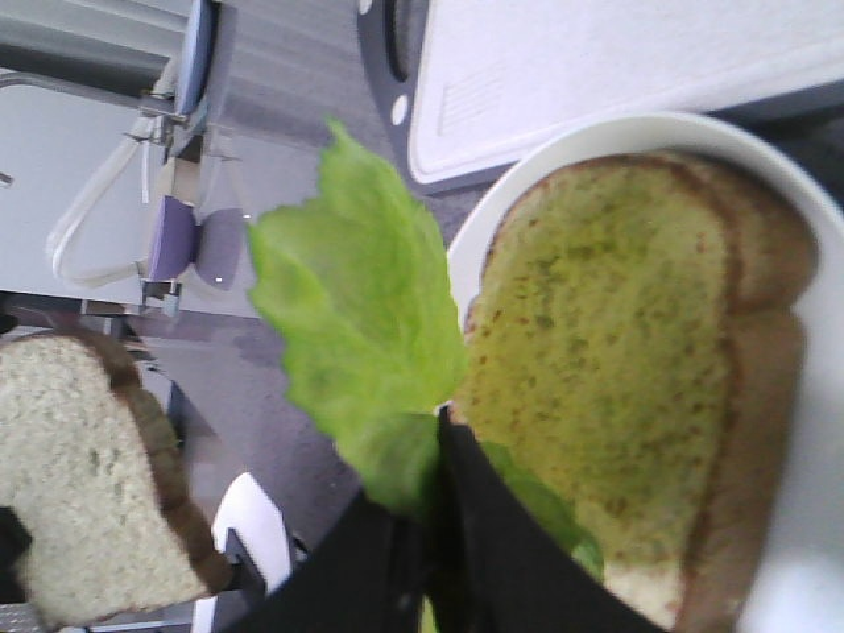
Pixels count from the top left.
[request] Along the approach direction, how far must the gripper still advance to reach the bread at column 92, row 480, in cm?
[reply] 14.7 cm
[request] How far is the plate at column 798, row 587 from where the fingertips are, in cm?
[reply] 7.7 cm
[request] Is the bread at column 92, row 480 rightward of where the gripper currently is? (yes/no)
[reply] no
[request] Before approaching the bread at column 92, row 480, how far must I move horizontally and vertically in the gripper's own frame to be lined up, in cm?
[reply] 14.9 cm left; 10.7 cm down
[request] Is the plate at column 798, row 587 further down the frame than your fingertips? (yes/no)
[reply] yes
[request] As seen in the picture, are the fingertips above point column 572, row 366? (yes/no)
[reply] no
